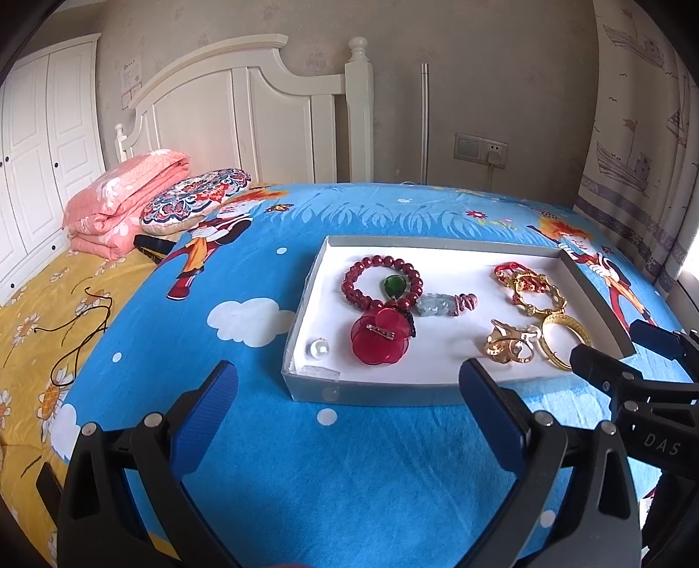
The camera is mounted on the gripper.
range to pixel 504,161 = 0.696 metres
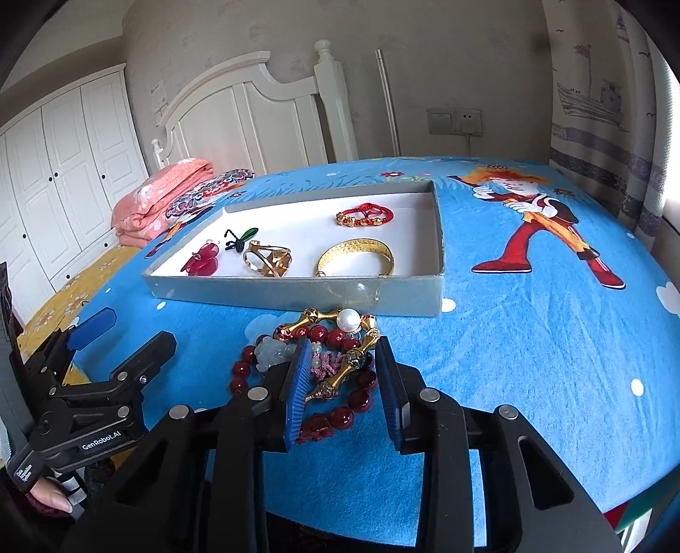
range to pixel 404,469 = 0.089 metres
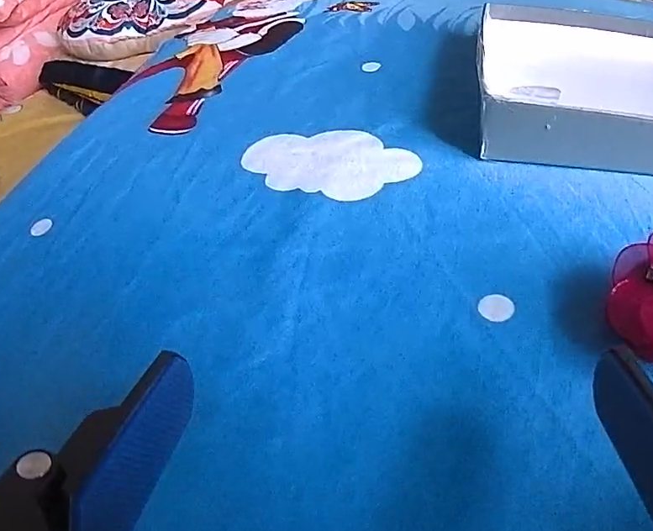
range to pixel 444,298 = 0.179 metres
